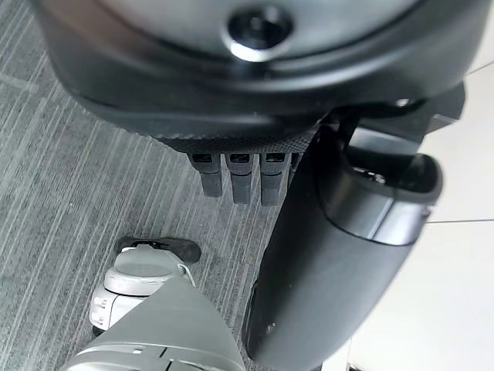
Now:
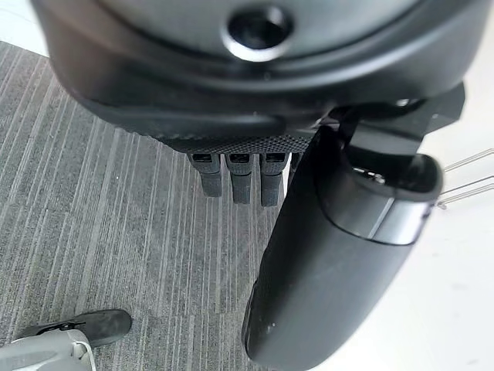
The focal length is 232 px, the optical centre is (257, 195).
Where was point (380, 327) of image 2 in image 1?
[430, 336]
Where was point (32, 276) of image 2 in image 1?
[133, 197]
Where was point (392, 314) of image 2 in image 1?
[448, 329]
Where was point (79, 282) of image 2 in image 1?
[166, 211]
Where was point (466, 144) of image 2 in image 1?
out of view
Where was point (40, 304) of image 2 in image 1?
[136, 221]
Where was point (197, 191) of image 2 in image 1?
hidden
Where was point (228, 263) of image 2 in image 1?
hidden
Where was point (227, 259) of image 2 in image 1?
hidden
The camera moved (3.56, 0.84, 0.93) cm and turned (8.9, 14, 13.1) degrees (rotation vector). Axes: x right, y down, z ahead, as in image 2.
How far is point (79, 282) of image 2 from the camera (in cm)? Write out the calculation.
Same point in image 1: (166, 211)
Lens distortion: small
Corrected for the turn = (166, 211) rotated by (-8.9, -14, -13.1) degrees = (100, 284)
Disparity in x = 100 − 79 = 21 px
Pixels from centre = 100 − 257 = -157 px
Depth = (focal length × move right − pixels from centre × move ahead) ÷ disparity = (232 × 3.56 − (-157) × 0.93) ÷ 21 = (825.92 − (-146.01)) ÷ 21 = 971.93 ÷ 21 = 46.3 cm
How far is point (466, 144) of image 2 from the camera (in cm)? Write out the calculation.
Same point in image 1: out of view, so can't triangulate
Depth ≈ 43.2 cm
